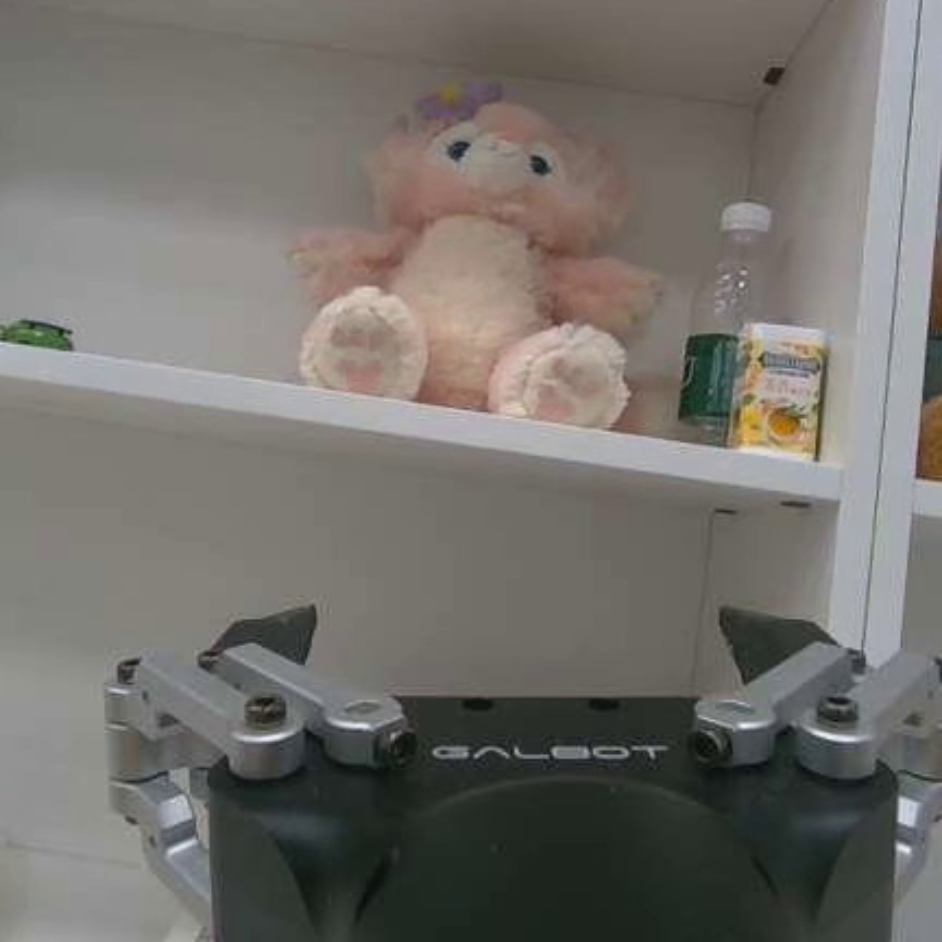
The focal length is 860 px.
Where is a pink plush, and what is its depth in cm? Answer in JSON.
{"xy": [476, 306], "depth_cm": 54.2}
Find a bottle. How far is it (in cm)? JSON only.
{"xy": [729, 295], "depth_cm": 55.3}
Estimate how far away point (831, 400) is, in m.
0.470
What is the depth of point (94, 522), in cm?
66.9
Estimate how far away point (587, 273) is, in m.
0.582
